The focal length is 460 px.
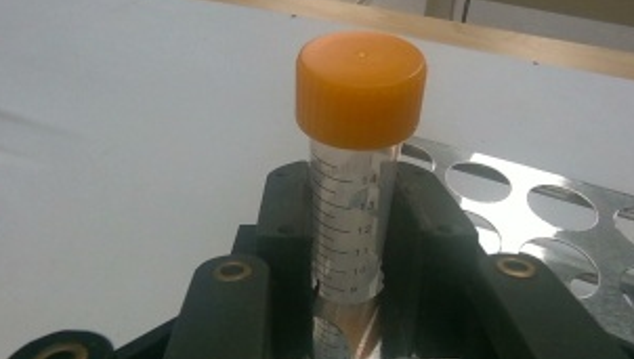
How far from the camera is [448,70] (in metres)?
0.339

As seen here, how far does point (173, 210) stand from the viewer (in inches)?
8.82

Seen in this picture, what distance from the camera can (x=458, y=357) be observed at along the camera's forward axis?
0.080 m

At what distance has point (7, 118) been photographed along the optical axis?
28.0cm

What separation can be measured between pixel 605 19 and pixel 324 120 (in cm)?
156.6

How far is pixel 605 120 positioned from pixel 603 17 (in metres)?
1.273

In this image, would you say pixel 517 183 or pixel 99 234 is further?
pixel 99 234

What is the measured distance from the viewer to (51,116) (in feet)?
0.931

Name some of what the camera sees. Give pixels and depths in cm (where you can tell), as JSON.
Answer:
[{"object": "orange-capped tube", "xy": [355, 164], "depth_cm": 6.8}, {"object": "metal rack", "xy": [605, 257]}]

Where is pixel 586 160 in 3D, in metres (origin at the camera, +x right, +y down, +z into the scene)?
(0.155, -0.011, 0.264)

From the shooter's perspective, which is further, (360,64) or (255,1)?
(255,1)

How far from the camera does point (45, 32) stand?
37.3cm

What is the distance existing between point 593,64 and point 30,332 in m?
0.438

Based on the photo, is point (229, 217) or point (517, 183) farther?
point (229, 217)

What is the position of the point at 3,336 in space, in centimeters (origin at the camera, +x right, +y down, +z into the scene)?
(-12.1, 6.1, 17.1)

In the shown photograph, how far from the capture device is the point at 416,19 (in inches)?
17.81

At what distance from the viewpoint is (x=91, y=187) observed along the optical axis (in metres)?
0.236

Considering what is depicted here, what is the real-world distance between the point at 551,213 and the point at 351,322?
0.220ft
